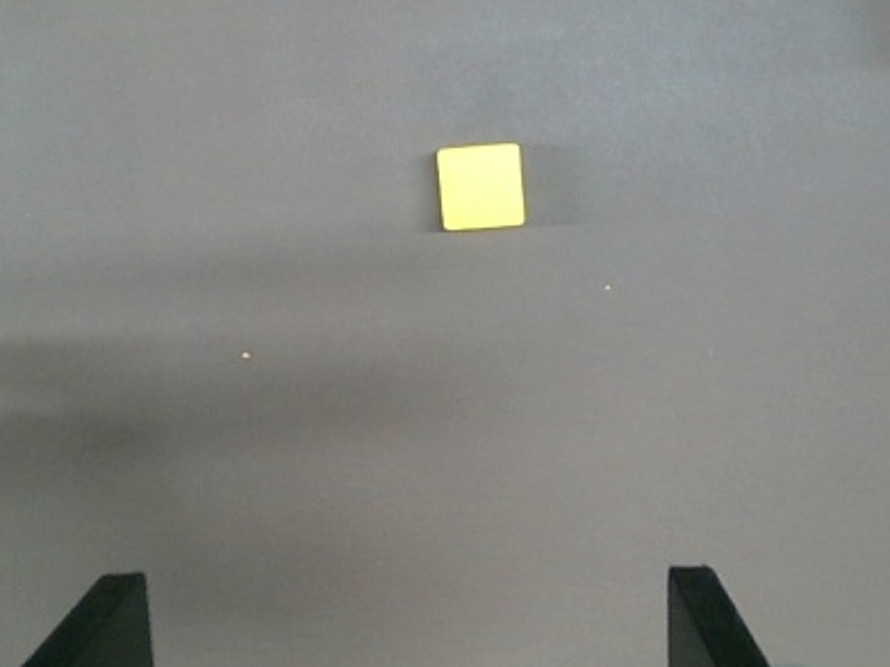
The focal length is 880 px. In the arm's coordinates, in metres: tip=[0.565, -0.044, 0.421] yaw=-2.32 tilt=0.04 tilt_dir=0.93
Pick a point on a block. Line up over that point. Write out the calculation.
Block: pixel (479, 176)
Spot straight below the gripper: (473, 278)
Gap right in the picture ≈ 0.006 m
Gap up in the picture ≈ 0.067 m
Picture right, in the arm's axes = (cos(yaw), sin(yaw)) = (cos(-2.32), sin(-2.32)) = (-0.681, -0.732)
Picture up, in the arm's axes = (-sin(yaw), cos(yaw)) = (0.732, -0.681)
Move = gap right × picture right + gap up × picture up = 0.006 × (-0.681, -0.732) + 0.067 × (0.732, -0.681) = (0.045, -0.050) m
Target = tip + move = (0.565, -0.044) + (0.045, -0.050) = (0.610, -0.094) m
Distance to move = √(0.045² + (-0.050)²) = 0.067 m
Already lined up (within 0.02 m)? 0.067 ≥ 0.02, so no
